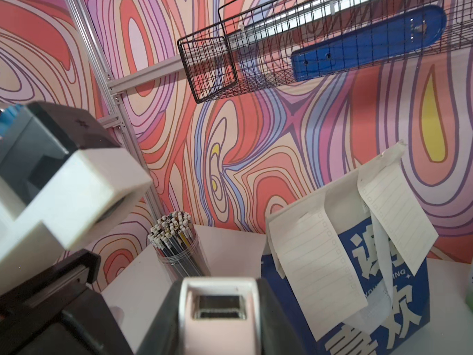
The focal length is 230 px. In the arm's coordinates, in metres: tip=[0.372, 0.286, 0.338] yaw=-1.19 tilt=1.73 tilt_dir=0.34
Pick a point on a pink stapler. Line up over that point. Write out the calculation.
Pink stapler: pixel (219, 334)
Where the gripper would land: (224, 292)
Gap right in the picture ≈ -0.002 m
Gap up in the picture ≈ -0.016 m
Picture right, in the arm's axes = (cos(yaw), sin(yaw)) = (cos(-1.19), sin(-1.19)) = (0.372, -0.928)
Picture up, in the arm's axes = (-sin(yaw), cos(yaw)) = (0.928, 0.372)
Move = gap right × picture right + gap up × picture up = -0.002 × (0.372, -0.928) + (-0.016) × (0.928, 0.372) = (-0.016, -0.004) m
New position = tip + move = (0.372, 0.286) + (-0.016, -0.004) = (0.356, 0.282) m
Distance to move = √((-0.016)² + (-0.004)²) = 0.016 m
Lined up to begin with (within 0.02 m)? 0.016 < 0.02, so yes
